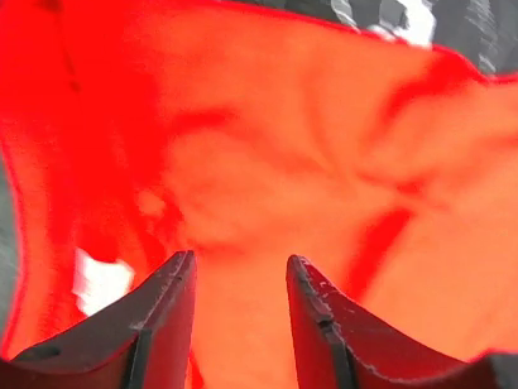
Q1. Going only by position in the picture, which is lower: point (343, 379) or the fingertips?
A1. point (343, 379)

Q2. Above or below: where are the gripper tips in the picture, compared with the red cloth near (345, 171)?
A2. below

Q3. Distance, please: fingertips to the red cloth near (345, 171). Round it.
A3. 0.13 metres

